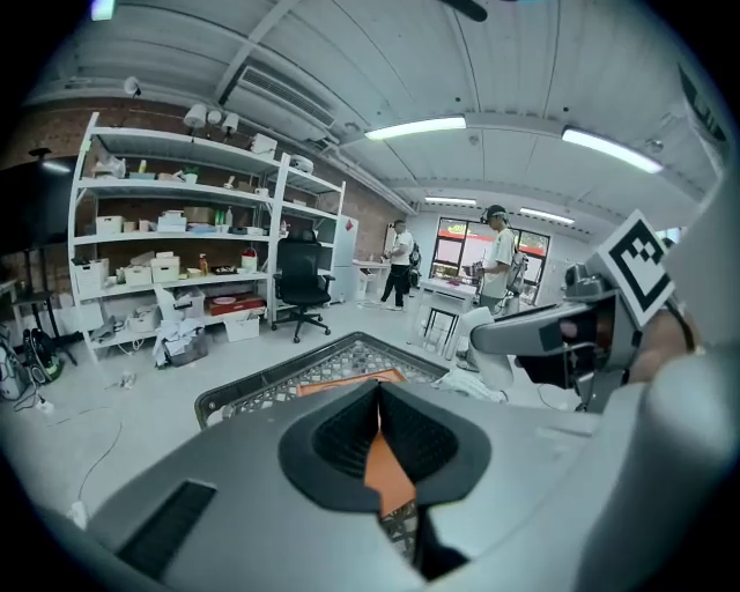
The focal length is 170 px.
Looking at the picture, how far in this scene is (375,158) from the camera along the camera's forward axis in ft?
9.343

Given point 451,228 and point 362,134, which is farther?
point 451,228

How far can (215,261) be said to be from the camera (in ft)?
5.406

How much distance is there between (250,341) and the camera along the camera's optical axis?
146.3 centimetres

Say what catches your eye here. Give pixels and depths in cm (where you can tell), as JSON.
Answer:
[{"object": "office chair", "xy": [300, 278], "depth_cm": 195.2}, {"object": "orange box", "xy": [390, 474]}]

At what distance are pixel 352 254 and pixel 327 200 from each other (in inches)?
42.58

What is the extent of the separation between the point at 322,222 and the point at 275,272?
1.205 meters

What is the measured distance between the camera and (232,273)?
1.525 m

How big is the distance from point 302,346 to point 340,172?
10.009ft

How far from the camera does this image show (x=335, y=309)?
2.710 metres

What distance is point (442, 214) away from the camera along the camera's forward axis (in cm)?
495.2

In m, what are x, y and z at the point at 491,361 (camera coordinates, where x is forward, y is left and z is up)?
(0.142, -0.114, -0.064)

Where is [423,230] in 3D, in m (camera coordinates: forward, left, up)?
(5.332, -1.646, 2.069)

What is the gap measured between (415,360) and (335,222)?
7.664ft

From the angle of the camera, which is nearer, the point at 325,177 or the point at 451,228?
the point at 325,177

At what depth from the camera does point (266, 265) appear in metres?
1.835

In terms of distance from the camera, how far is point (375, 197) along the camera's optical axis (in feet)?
12.690

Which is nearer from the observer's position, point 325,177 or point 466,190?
point 325,177
